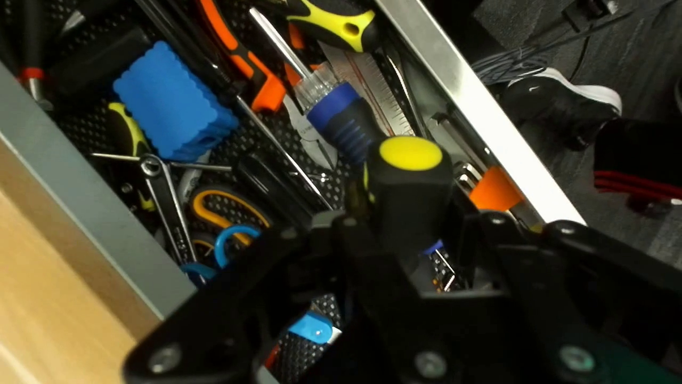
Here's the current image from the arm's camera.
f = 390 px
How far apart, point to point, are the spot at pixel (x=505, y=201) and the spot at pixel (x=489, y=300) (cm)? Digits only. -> 20.9
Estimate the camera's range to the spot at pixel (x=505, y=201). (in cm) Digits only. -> 28.3
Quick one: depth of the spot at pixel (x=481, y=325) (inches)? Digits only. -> 3.3
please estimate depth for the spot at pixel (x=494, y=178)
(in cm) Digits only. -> 28.2
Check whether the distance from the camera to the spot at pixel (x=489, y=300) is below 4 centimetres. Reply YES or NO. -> NO
